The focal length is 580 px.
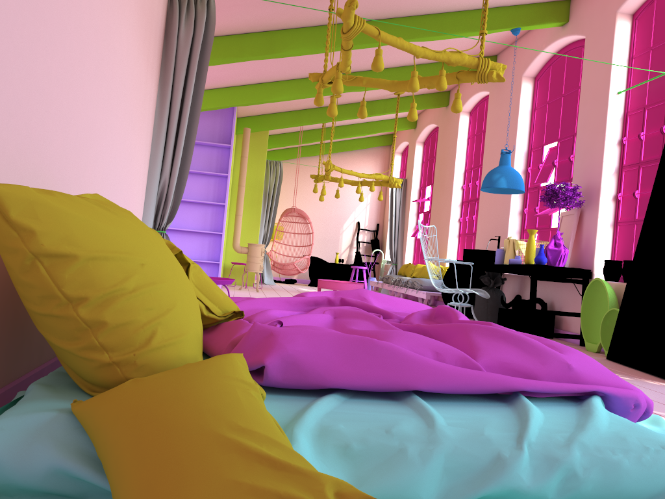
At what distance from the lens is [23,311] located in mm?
2100

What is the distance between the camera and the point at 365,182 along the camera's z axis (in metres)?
10.9

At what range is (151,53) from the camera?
419 cm

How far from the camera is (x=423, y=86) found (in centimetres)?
535

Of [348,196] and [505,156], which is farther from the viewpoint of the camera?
[348,196]

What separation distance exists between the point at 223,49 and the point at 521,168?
4409 mm

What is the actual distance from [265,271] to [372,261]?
349 centimetres

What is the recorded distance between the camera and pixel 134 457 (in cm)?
117

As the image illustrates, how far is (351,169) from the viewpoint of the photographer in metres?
15.1

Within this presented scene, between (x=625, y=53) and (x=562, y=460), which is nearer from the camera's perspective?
(x=562, y=460)

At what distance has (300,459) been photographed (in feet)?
3.91

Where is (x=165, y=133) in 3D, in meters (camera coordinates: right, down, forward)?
(-1.33, -0.98, 4.61)

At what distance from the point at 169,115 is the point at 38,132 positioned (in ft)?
8.74

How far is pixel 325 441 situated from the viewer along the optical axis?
59.4 inches

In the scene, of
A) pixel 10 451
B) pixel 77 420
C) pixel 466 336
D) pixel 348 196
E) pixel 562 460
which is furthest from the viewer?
pixel 348 196

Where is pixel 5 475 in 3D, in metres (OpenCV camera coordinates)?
(-0.76, 0.51, 1.34)

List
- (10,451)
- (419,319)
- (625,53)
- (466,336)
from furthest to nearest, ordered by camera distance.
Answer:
(625,53), (419,319), (466,336), (10,451)

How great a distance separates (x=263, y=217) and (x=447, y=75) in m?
8.08

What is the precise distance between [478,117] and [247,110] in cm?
405

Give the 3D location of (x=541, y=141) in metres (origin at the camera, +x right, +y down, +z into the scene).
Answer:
(2.87, -1.56, 7.89)

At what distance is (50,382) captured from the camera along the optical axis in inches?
67.2

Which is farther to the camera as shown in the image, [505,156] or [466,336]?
[505,156]

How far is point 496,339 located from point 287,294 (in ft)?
26.9
